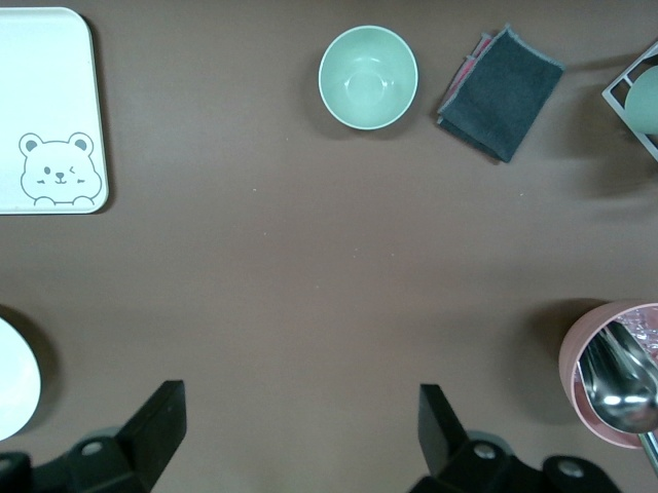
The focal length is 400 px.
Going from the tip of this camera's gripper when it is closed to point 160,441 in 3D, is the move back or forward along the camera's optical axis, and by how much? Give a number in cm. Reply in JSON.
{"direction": "back", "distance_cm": 3.6}

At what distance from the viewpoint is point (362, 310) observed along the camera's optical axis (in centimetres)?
58.6

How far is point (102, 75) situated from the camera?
53.7 cm

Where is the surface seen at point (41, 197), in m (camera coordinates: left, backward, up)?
(0.415, -0.565, 0.073)

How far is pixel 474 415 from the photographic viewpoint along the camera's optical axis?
1.998ft

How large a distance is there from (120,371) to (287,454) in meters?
0.29

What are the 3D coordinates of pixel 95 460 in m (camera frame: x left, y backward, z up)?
(0.060, -0.101, -0.054)

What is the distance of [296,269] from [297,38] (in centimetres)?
31.4

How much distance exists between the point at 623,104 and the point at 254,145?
498mm

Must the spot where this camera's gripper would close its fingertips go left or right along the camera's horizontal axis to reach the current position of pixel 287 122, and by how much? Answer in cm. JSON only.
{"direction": "left", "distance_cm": 5.0}

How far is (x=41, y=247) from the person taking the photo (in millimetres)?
579

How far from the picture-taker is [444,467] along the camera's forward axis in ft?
0.34

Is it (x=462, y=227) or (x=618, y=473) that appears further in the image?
(x=618, y=473)

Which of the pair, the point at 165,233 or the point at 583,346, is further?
the point at 165,233

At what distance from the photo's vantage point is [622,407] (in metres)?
0.52

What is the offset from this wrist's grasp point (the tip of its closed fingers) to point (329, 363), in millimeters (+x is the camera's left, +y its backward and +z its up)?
(-8, -436, -114)

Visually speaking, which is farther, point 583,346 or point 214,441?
point 214,441

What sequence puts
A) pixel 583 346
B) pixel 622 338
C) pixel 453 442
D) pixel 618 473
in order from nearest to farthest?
pixel 453 442 < pixel 583 346 < pixel 622 338 < pixel 618 473

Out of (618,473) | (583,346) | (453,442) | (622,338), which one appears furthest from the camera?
(618,473)

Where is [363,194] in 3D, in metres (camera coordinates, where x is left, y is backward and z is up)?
(-0.044, -0.557, 0.075)

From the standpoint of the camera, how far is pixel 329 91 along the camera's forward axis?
1.679 feet

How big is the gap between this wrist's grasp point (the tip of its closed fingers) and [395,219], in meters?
0.42

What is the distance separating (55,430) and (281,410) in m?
0.37

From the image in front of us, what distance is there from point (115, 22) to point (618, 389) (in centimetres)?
83.2

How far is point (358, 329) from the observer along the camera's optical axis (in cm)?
59.0

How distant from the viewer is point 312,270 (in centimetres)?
57.7

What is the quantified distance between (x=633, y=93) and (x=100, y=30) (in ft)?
2.23
